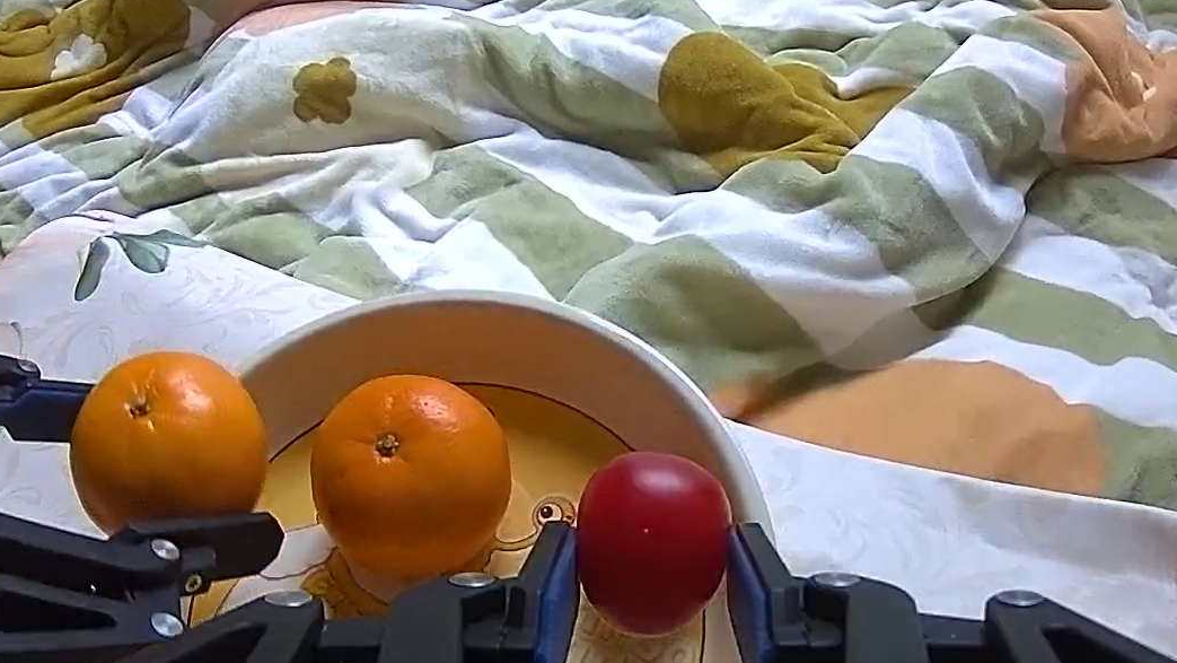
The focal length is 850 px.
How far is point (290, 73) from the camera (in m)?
0.66
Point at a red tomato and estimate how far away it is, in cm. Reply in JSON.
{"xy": [653, 542], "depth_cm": 13.0}
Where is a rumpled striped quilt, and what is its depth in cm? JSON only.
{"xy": [749, 102], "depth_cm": 57.7}
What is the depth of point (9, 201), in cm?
67.5
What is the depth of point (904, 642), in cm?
8.3
